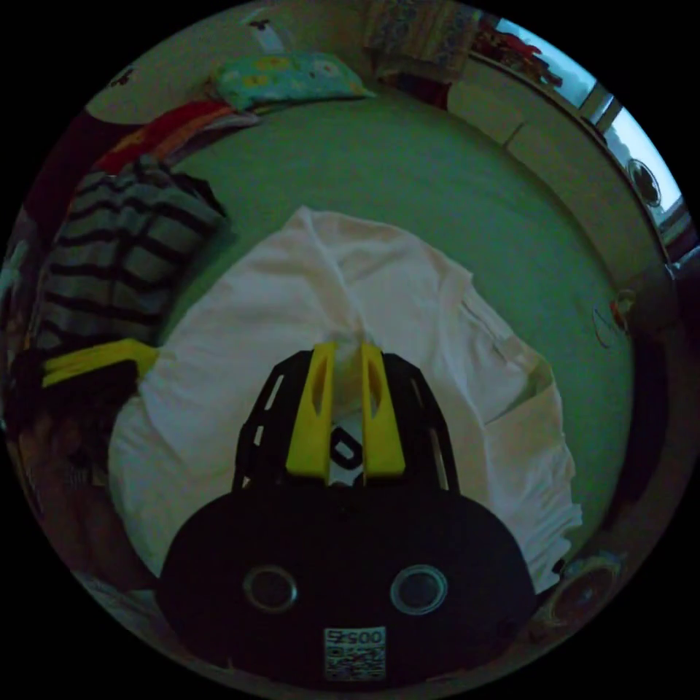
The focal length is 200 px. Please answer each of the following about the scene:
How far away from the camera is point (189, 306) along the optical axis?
21.0cm

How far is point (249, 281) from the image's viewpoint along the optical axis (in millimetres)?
213

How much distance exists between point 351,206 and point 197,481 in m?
0.433

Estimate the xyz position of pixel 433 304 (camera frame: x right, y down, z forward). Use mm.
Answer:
(100, -63, 234)

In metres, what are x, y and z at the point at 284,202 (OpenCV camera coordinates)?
(-0.105, -0.238, 0.256)

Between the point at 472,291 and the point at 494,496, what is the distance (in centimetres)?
28.3

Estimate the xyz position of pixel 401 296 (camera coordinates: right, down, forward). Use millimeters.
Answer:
(59, -70, 232)

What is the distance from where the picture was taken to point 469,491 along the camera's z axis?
174 mm

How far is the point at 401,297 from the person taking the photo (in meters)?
0.231

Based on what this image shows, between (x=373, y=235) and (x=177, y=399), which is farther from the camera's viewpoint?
(x=373, y=235)

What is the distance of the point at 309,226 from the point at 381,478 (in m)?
0.273

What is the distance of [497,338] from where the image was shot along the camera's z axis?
0.231 metres

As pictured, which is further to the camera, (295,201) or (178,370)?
(295,201)

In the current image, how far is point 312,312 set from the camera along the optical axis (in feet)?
0.703

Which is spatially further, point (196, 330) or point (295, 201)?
point (295, 201)

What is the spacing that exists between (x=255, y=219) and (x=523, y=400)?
45.7cm

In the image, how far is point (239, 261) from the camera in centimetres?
21.8

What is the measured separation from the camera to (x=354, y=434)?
0.663 feet

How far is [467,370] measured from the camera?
21.6 cm

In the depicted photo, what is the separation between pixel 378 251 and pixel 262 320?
0.531 feet

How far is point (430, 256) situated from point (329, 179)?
0.755 ft
